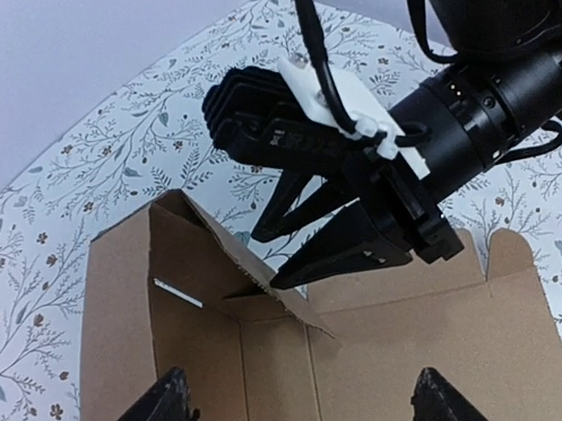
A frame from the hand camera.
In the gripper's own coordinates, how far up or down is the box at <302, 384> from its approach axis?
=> Down by 19 cm.
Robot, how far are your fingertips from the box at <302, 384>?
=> About 24 cm.
